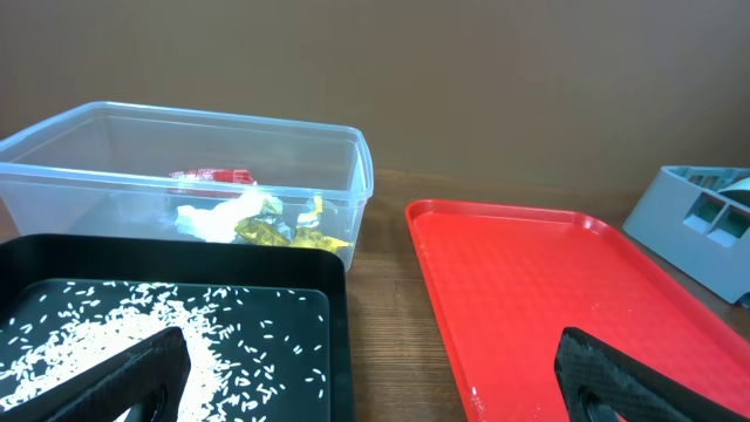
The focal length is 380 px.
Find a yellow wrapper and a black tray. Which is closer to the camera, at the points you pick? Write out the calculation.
Yellow wrapper: at (311, 239), depth ≈ 34.4 cm
Black tray: at (40, 257), depth ≈ 30.5 cm
Depths: 30.5 < 34.4
Answer: black tray
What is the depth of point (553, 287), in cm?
41.1
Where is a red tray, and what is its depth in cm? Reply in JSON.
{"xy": [534, 271], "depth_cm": 43.2}
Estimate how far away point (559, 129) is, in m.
0.620
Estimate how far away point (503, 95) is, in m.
0.582
